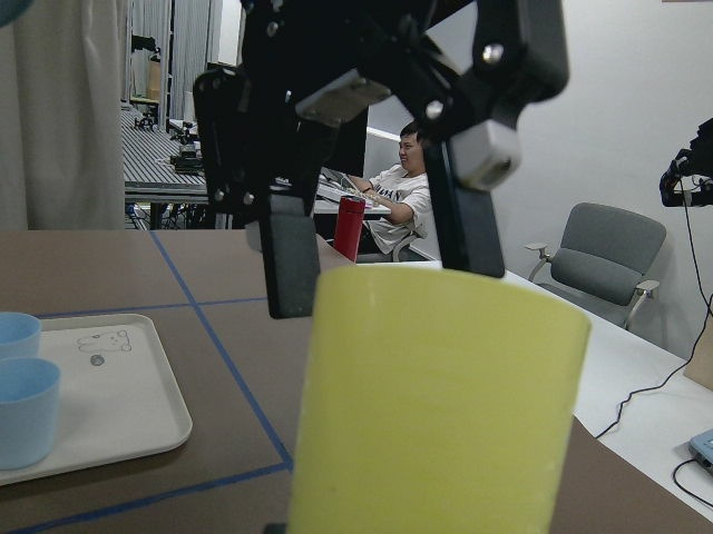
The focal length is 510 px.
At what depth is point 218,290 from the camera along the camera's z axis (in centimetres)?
92.7

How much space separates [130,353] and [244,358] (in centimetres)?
15.0

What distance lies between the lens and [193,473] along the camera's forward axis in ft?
1.690

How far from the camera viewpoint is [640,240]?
7.814ft

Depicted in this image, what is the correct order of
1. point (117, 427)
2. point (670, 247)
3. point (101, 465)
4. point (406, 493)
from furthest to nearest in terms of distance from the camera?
1. point (670, 247)
2. point (117, 427)
3. point (101, 465)
4. point (406, 493)

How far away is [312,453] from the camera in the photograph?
5.26 inches

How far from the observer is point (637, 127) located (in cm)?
247.2

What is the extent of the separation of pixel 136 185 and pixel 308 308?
65.35 inches

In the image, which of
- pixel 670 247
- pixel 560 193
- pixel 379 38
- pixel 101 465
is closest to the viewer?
pixel 379 38

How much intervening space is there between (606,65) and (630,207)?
2.420 ft

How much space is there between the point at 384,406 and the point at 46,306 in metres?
0.812

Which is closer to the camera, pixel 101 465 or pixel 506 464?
pixel 506 464

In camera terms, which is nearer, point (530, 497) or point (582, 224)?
point (530, 497)

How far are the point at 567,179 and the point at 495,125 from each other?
2.883m

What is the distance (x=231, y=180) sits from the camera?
0.249 metres

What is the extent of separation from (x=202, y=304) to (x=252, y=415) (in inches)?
12.20

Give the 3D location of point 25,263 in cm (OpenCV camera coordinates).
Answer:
(-58.6, -0.4, 90.5)

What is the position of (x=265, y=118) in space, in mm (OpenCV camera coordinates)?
(-41, -66, 231)

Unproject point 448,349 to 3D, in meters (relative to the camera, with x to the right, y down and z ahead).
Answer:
(0.021, 0.019, 0.117)

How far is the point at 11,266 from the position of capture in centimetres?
88.6

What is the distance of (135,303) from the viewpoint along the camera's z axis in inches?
32.86

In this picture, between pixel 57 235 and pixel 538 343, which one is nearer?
pixel 538 343

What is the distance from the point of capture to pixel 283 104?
8.73 inches
